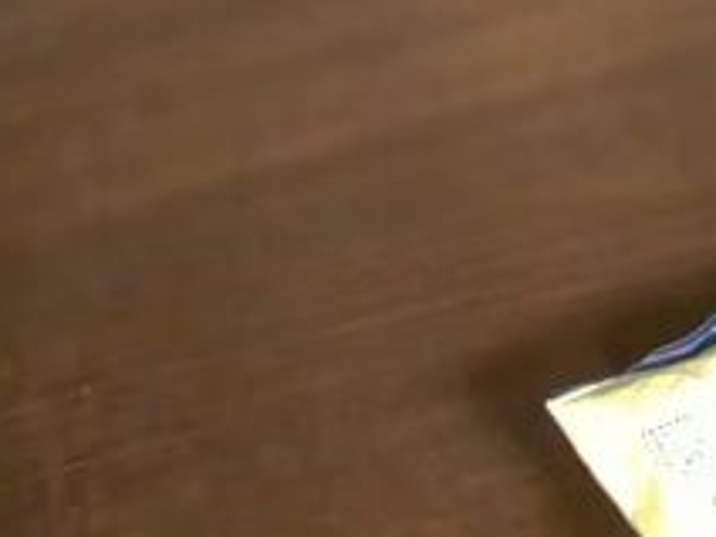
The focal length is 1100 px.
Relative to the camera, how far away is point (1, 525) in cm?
41.6

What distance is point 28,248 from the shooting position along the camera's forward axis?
0.466 m

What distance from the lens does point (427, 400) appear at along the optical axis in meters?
0.399

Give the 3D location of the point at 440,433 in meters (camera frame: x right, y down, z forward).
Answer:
(0.030, 0.060, 0.392)

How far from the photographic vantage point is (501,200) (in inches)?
16.78

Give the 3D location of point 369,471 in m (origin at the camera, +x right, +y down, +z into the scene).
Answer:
(0.005, 0.073, 0.393)

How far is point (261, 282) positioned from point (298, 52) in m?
0.107

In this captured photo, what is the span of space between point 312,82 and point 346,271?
9.1 centimetres

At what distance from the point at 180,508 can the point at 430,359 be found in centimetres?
10.6

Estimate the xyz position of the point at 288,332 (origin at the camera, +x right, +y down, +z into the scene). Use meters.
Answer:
(-0.026, 0.025, 0.423)

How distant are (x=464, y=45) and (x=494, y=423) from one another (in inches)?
6.47

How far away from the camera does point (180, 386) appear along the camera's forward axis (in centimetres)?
42.4

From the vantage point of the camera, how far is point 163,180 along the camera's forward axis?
46.6 centimetres

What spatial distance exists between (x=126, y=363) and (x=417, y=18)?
0.617 feet

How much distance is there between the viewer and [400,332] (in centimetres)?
41.3

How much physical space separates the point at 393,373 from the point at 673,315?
0.342 feet

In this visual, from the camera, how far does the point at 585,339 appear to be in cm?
39.5

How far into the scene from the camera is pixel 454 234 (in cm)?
42.5
